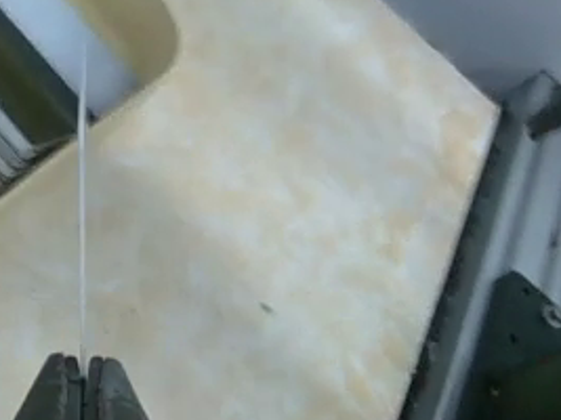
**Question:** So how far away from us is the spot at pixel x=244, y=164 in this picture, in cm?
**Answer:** 47.7 cm

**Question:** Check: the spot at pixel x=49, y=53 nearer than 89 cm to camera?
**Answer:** yep

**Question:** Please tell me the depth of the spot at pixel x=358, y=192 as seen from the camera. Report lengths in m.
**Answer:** 0.523 m

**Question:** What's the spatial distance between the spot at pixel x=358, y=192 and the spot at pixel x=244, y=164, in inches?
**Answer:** 3.0 in

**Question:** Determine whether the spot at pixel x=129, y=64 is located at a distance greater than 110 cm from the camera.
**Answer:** nope

